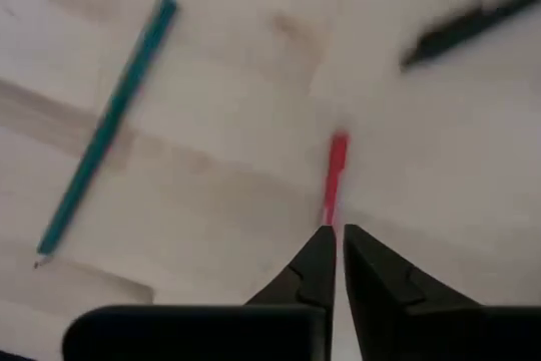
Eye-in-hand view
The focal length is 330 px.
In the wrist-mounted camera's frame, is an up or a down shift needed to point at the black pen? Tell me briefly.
Up in the wrist-cam view.
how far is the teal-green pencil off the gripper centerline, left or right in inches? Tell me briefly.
Roughly 3.2in left.
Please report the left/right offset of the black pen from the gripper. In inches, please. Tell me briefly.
That's 2.1in right.
